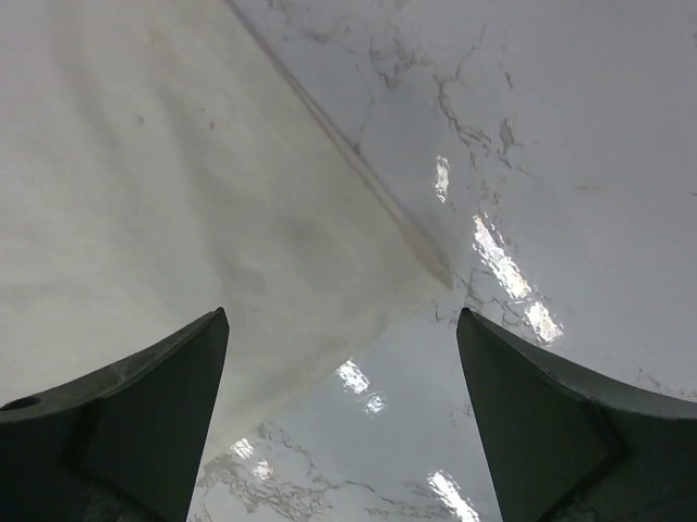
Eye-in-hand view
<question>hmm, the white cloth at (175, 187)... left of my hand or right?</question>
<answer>My answer: left.</answer>
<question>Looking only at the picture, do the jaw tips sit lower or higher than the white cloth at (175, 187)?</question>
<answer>The jaw tips are lower in the picture.</answer>
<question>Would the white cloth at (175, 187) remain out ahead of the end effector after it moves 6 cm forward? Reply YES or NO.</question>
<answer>YES</answer>
